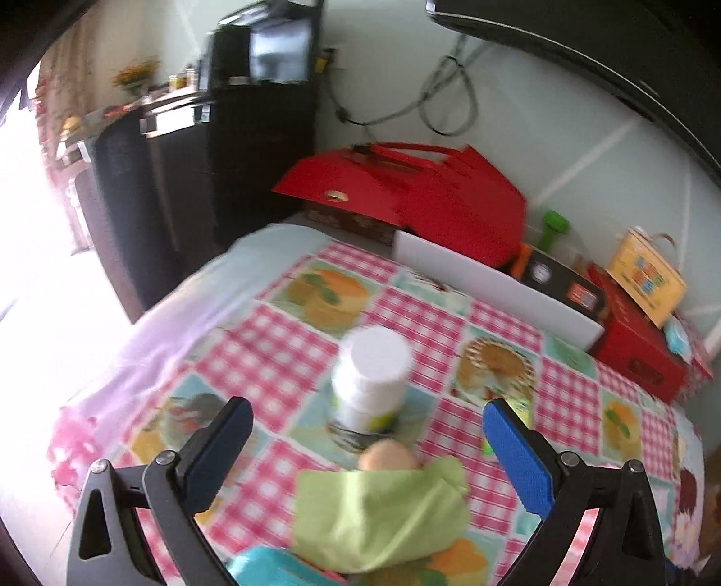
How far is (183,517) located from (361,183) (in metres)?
0.572

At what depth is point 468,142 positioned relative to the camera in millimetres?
537

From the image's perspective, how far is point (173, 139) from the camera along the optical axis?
517 mm

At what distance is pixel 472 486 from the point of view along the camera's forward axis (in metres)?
0.216

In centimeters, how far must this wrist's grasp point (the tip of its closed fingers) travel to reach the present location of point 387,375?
5.4

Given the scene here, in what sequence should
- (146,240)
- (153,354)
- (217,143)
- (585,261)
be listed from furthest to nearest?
(585,261), (146,240), (217,143), (153,354)

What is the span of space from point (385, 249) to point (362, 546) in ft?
1.809

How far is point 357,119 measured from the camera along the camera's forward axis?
61.2cm

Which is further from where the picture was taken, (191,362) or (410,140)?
(410,140)

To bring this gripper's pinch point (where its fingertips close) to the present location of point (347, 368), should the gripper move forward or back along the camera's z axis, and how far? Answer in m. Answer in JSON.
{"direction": "forward", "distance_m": 0.055}

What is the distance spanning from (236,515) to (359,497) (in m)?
0.110

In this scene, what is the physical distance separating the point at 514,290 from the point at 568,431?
236mm

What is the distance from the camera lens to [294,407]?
25.8cm

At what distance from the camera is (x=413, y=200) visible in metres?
0.424

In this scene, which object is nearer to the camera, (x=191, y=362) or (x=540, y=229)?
(x=191, y=362)

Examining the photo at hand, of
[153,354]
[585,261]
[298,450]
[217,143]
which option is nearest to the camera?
[298,450]

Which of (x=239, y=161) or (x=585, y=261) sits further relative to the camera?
(x=585, y=261)

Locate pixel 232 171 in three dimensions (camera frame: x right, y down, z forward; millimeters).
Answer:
(-274, -302, 470)

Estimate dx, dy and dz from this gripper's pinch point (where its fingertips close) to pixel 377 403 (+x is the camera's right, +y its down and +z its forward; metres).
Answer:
(0.009, 0.028, 0.066)

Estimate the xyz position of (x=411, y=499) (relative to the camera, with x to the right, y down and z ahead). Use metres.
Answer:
(0.040, 0.157, 0.201)

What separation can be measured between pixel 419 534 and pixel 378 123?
805 millimetres

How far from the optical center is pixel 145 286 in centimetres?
47.9

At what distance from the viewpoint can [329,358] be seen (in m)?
0.302

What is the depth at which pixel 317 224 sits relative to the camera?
0.659 meters

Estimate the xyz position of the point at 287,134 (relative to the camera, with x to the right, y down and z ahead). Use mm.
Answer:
(-181, -427, 524)

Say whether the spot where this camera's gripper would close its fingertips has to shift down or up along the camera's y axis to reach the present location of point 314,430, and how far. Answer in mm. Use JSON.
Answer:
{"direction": "down", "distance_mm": 72}

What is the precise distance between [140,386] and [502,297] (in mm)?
526
